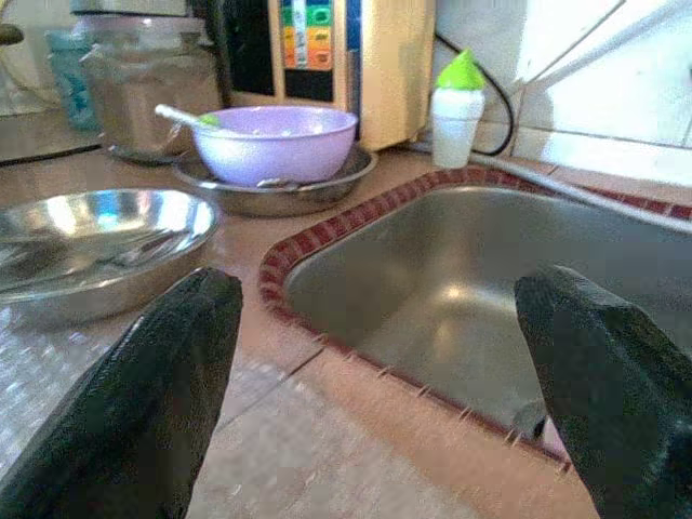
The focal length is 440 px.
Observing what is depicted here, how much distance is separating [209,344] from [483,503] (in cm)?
10.9

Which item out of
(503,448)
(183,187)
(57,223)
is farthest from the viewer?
(183,187)

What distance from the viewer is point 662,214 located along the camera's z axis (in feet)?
1.22

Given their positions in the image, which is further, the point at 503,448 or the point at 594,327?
the point at 503,448

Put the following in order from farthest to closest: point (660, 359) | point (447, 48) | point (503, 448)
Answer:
point (447, 48)
point (503, 448)
point (660, 359)

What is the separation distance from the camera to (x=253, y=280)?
0.26 m

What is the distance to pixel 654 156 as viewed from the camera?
43.1 cm

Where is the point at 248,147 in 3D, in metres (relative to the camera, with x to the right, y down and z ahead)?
(-0.073, -0.081, 0.326)

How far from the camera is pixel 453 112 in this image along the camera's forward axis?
434mm

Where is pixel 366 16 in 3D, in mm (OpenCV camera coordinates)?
(19, -218, 394)

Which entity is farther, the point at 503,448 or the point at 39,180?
the point at 39,180

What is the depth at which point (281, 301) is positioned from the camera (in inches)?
9.81

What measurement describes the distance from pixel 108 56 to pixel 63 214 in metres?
0.21

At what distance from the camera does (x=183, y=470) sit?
0.231 ft

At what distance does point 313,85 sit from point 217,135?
6.47 inches

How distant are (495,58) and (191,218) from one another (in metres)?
0.39

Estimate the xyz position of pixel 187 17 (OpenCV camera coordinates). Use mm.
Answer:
(-166, -250, 454)

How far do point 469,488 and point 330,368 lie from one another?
7.5 cm

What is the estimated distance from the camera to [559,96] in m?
0.46

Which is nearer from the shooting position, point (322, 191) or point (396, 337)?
point (322, 191)

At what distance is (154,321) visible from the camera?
70 millimetres

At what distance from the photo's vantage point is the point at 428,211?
44.2 cm

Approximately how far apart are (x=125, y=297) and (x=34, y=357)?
4.5 centimetres
